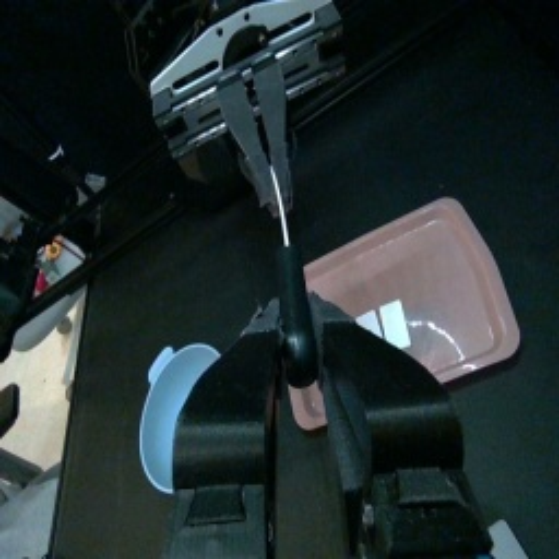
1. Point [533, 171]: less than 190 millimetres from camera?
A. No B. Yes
A
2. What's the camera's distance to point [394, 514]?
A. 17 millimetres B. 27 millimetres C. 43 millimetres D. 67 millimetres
D
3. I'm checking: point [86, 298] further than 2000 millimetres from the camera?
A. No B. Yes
A
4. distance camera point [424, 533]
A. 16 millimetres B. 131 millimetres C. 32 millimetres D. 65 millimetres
D
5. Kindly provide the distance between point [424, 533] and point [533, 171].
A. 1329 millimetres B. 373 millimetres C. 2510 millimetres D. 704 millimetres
B
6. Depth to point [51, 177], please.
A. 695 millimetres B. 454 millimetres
A
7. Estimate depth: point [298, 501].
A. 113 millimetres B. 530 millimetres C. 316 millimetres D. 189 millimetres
C
